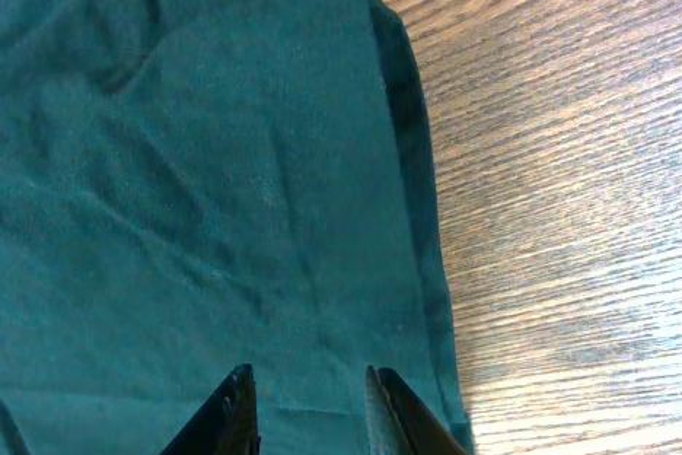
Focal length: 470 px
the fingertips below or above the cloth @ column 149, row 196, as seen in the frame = below
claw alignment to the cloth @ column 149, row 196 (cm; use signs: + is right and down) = (-5.9, -1.1)
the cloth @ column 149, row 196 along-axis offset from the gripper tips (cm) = 7.5
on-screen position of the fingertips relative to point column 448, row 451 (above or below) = above
